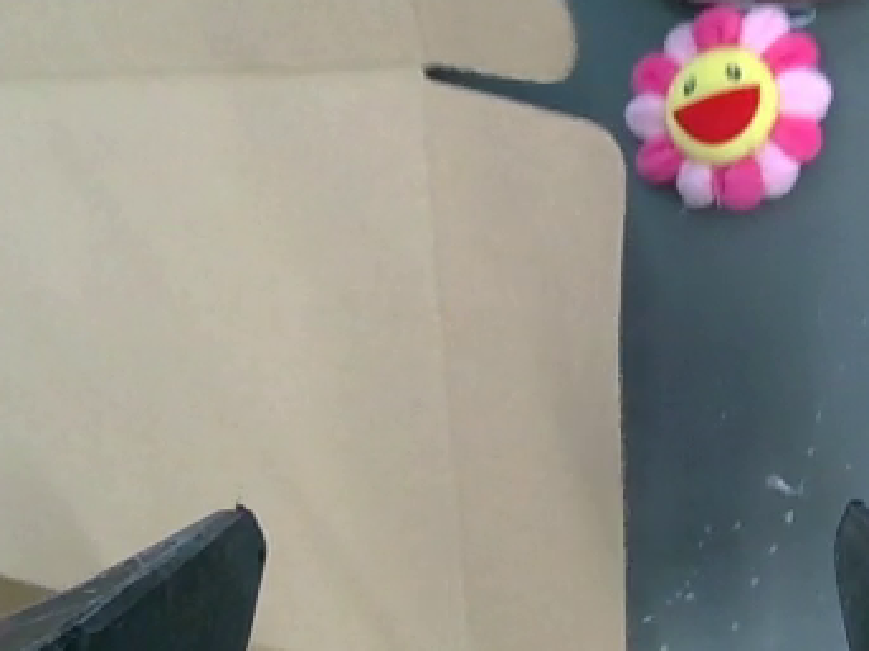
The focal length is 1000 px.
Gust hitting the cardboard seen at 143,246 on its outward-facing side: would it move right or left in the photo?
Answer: right
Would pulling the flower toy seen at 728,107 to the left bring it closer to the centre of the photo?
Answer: yes
